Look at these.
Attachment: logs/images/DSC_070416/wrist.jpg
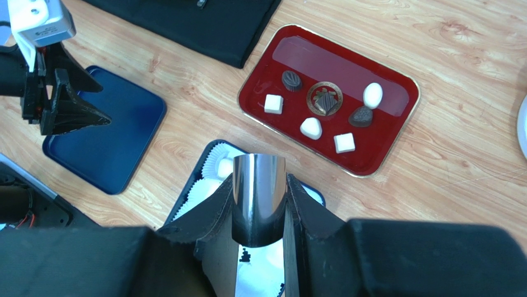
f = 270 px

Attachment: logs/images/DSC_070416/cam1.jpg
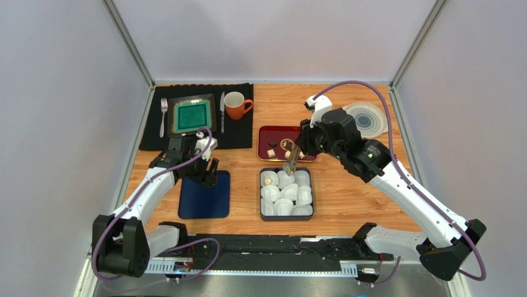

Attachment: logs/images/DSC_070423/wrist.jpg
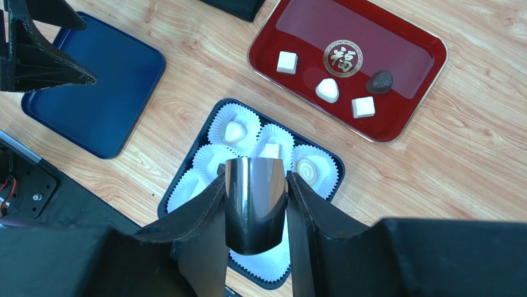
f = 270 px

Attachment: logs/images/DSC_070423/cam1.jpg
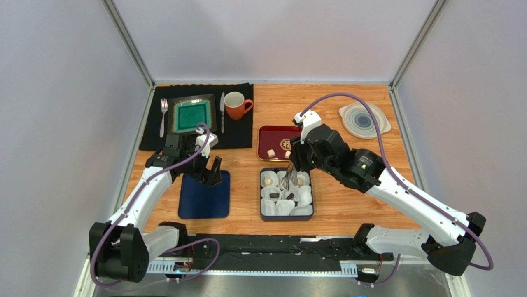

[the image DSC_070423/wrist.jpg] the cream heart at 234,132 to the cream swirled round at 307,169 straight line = 11 cm
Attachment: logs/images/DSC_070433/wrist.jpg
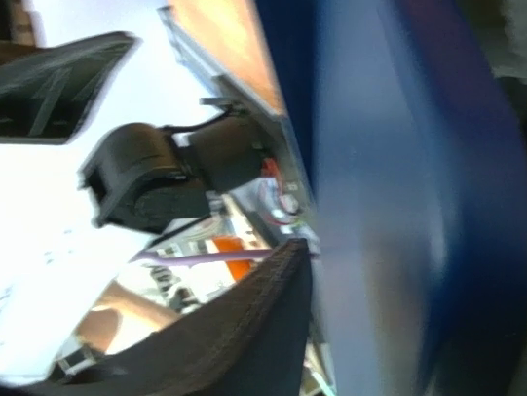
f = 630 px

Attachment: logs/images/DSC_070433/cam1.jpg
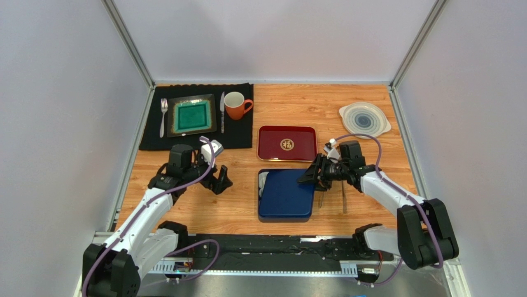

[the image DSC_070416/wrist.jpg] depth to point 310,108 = 41 cm
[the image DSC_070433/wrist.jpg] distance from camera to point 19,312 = 59 cm
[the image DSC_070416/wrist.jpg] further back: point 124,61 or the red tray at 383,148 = Point 124,61
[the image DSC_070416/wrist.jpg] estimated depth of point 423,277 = 3 cm
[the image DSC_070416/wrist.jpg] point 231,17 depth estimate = 45 cm
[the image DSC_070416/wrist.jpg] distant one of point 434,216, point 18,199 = Point 18,199
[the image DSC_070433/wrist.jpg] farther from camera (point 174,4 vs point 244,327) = Point 174,4
